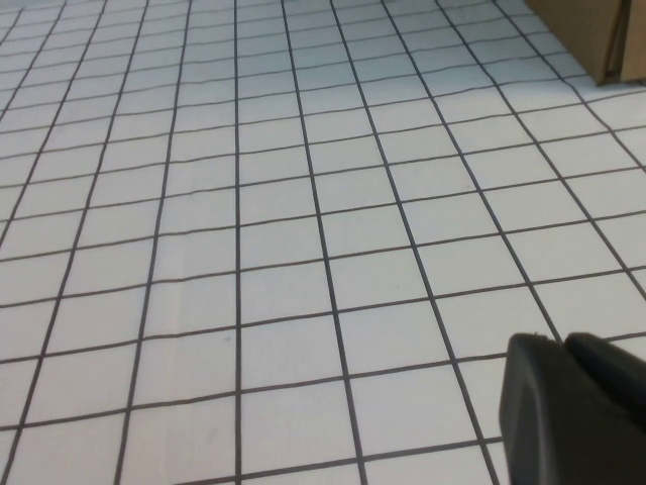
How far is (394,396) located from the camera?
9.95 inches

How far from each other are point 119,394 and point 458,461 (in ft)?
0.476

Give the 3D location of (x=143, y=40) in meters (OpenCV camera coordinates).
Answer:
(-0.162, -0.186, 0.555)

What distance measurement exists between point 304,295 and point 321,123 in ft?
0.523

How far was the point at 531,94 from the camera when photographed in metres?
0.416

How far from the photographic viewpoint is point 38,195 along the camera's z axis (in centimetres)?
38.9

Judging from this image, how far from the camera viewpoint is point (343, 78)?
1.521 ft

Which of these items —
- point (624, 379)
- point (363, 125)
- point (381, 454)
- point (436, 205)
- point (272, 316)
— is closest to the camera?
point (624, 379)

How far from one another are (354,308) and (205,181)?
0.476 ft

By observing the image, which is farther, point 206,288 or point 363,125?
point 363,125

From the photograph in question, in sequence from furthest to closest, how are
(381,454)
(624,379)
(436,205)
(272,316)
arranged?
(436,205) → (272,316) → (381,454) → (624,379)

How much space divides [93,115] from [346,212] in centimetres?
23.0

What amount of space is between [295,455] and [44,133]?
32.6 centimetres

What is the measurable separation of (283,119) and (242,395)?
0.740 feet

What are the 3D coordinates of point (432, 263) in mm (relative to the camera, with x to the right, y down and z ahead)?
(54, 7, 308)

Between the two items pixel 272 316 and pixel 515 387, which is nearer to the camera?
pixel 515 387

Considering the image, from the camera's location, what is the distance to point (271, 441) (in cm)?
24.4

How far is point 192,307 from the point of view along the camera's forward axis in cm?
30.2

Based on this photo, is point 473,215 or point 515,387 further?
point 473,215

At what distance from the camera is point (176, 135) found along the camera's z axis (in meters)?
0.425

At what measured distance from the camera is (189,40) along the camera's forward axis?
0.544 meters

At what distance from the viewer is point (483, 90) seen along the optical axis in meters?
0.427

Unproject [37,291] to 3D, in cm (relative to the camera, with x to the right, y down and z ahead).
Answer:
(-15.0, 2.2, 32.4)
